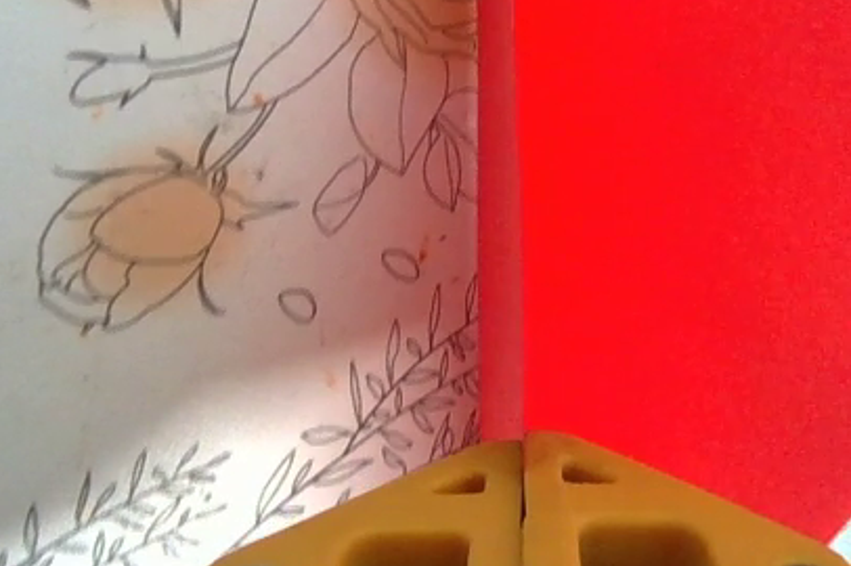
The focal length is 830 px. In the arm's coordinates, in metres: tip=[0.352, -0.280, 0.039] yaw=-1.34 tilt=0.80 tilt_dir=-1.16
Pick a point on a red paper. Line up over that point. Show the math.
Red paper: pixel (824, 118)
Going straight down, the gripper lands at: (375, 383)
Offset right in the image ~ 0.046 m
Offset up in the image ~ 0.034 m
Image right, in the arm's axes = (cos(yaw), sin(yaw)) = (cos(-1.34), sin(-1.34)) = (0.229, -0.973)
Image up, in the arm's axes = (-sin(yaw), cos(yaw)) = (0.973, 0.229)
Move = offset right * image right + offset up * image up = 0.046 * (0.229, -0.973) + 0.034 * (0.973, 0.229) = (0.044, -0.037) m
New position = tip + move = (0.352, -0.280) + (0.044, -0.037) = (0.396, -0.317) m
Length of the move = sqrt(0.044**2 + (-0.037)**2) = 0.057 m
Already lined up (within 0.02 m)? 0.057 >= 0.02, so no
